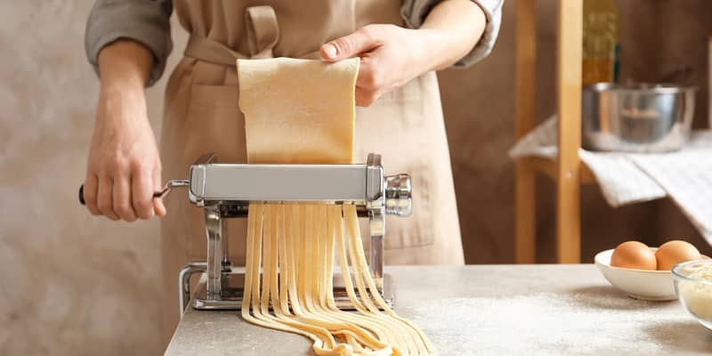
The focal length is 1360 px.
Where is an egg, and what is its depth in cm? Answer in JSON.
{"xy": [634, 256], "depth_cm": 144.2}
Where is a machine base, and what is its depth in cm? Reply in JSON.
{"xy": [238, 283], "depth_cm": 146.0}
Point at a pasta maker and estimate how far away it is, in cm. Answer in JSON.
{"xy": [282, 188], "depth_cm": 134.0}
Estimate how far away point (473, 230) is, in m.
2.67
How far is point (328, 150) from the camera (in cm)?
136.5
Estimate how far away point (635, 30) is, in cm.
263.3
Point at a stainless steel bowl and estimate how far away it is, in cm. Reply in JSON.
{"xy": [636, 117], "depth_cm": 220.4}
